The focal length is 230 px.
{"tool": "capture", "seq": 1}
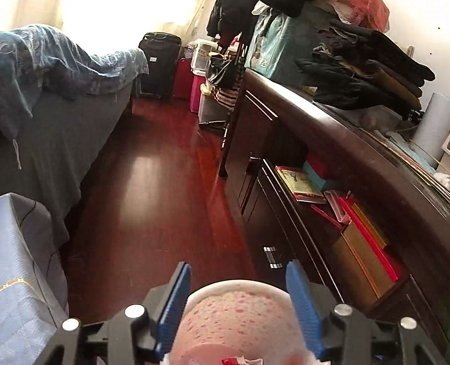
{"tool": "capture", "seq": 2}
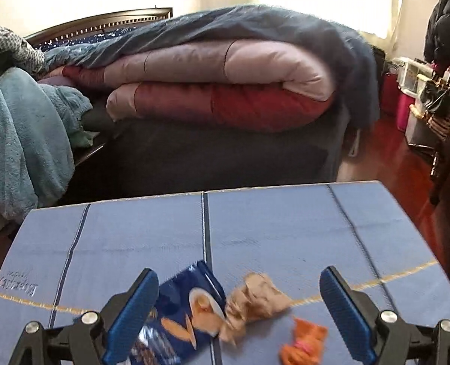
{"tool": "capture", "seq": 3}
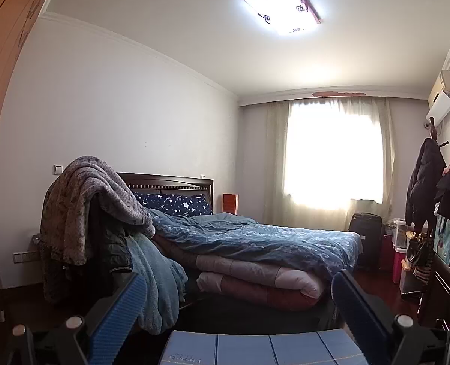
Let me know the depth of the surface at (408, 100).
The surface at (408, 100) sits 249 cm from the camera.
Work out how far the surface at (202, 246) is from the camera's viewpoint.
In this image, the depth of the surface at (202, 246) is roughly 105 cm.
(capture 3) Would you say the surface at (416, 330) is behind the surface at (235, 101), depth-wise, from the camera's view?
No
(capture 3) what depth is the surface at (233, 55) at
The camera sees the surface at (233, 55) at a depth of 259 cm.
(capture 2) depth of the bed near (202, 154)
From where the picture was taken, the bed near (202, 154) is about 48 cm away.
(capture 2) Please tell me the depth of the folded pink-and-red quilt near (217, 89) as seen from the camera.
The folded pink-and-red quilt near (217, 89) is at a depth of 41 cm.
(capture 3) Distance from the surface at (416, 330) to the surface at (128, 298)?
A straight line from the surface at (128, 298) to the surface at (416, 330) would be 13 cm long.
